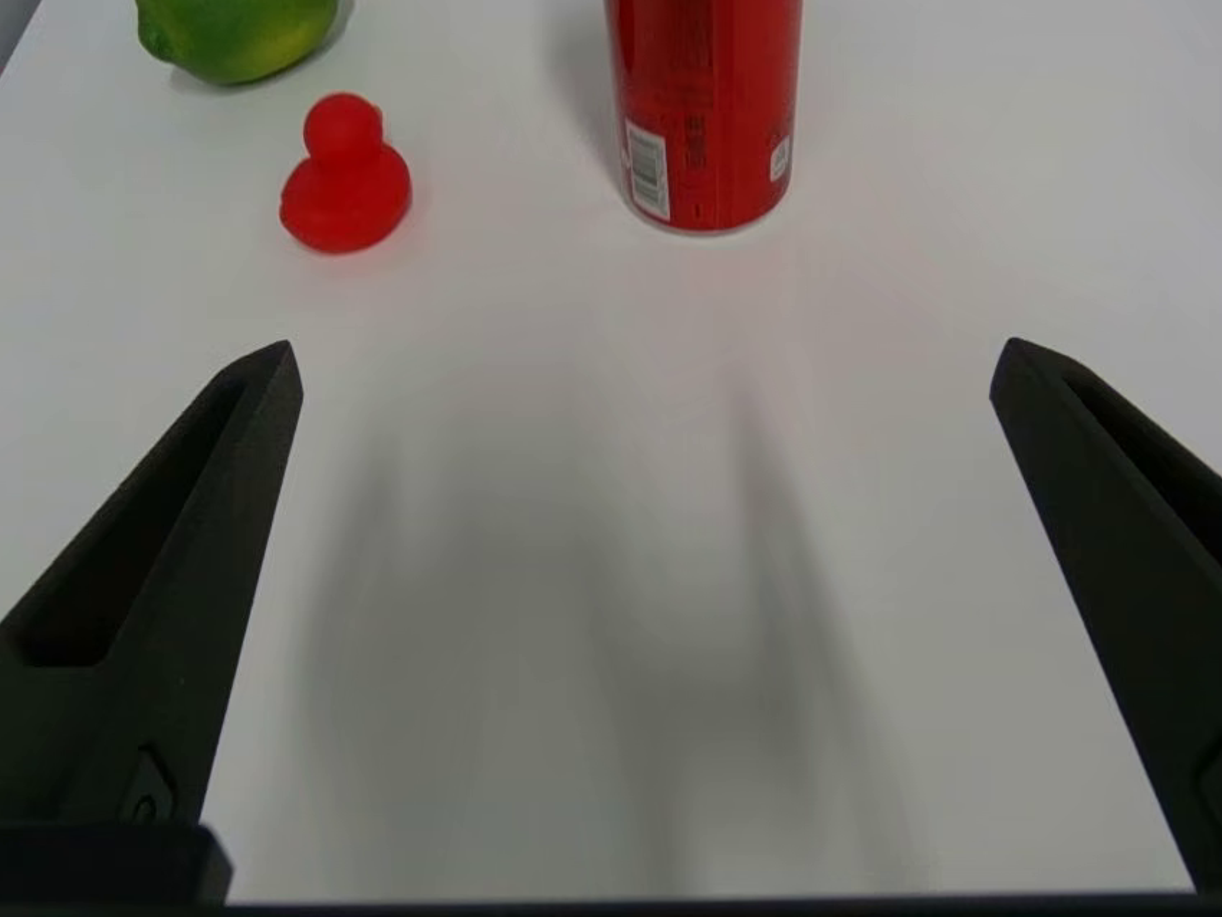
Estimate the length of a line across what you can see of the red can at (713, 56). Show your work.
Physical span ≈ 5.3 cm
Endpoints: (613, 56), (797, 56)
Span in pixels = 797 - 613 = 184 px
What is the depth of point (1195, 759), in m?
0.082
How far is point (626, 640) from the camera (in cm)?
23.3
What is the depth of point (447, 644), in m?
0.237
